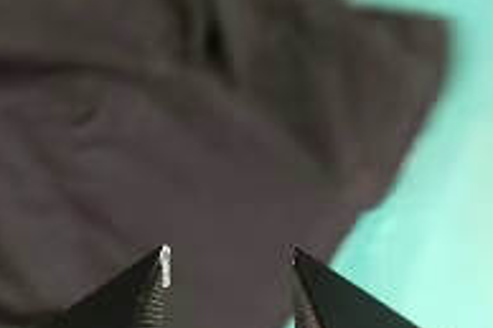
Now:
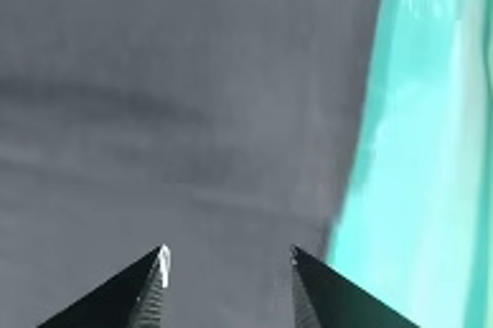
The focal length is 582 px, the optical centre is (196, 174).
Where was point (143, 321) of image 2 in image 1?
on the gripper
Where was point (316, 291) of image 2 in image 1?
on the gripper
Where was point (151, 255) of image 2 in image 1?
on the gripper
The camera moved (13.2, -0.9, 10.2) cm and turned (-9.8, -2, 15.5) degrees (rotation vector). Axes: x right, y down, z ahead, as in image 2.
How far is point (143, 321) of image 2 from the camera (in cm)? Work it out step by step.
Match in image 1: it moves with the camera, so can't triangulate
Estimated depth ≈ 14.0 cm
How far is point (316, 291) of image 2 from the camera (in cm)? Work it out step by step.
Match in image 1: it moves with the camera, so can't triangulate
Estimated depth ≈ 13.4 cm
